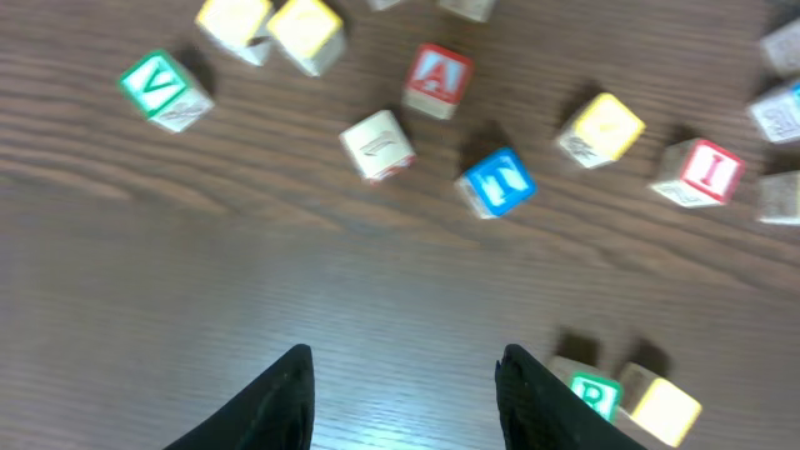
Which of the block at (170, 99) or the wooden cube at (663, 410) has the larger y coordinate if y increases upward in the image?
the block
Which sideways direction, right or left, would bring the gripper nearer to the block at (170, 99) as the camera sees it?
left
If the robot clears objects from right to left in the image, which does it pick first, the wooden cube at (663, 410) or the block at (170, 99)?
the wooden cube
